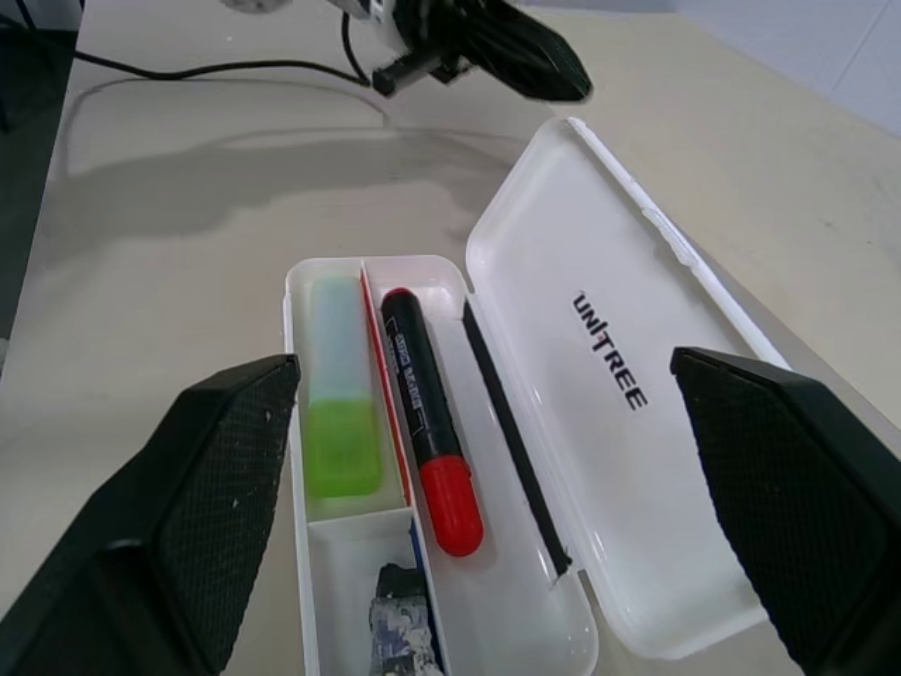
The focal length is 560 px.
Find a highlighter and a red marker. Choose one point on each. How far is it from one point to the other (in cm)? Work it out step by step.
Highlighter: pixel (339, 407), depth ~ 22.3 cm
Red marker: pixel (430, 426), depth ~ 22.2 cm
Difference in the image plane ~ 3.7 cm
Depth difference = 22.3 - 22.2 = 0.1 cm
Straight-line distance = sqrt(difference in the image plane**2 + depth difference**2) = sqrt(3.7**2 + 0.1**2) = 3.7 cm
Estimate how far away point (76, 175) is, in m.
0.334
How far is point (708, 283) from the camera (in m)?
0.165
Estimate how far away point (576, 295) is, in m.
0.220
